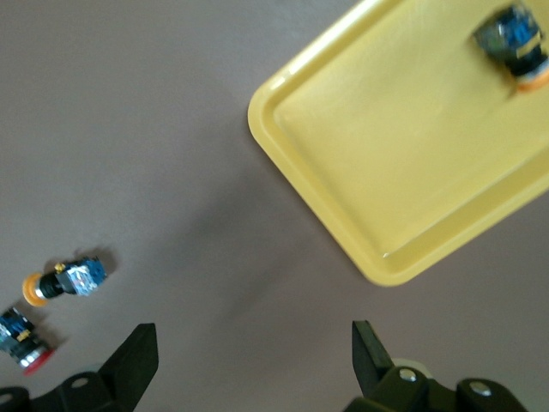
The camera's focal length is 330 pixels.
Q: Is the yellow tray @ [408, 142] left or right of the robot hand?
A: Right
Q: If we only count the gripper's forward direction, how far is the yellow tray from the fingertips? Round it. Say it as you would aloud.
A: Twenty centimetres
